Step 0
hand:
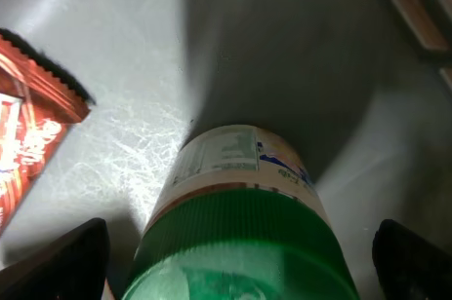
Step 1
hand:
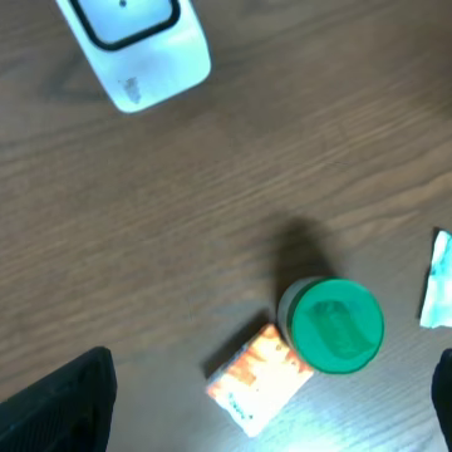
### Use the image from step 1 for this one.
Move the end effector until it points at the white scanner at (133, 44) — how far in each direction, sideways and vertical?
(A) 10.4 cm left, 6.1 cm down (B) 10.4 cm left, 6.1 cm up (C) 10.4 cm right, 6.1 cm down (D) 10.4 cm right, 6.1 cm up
B

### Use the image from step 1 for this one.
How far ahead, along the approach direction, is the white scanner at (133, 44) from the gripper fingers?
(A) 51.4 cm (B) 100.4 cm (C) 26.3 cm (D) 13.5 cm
C

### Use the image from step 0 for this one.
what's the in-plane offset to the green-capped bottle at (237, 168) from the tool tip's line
0.0 cm right, 1.6 cm up

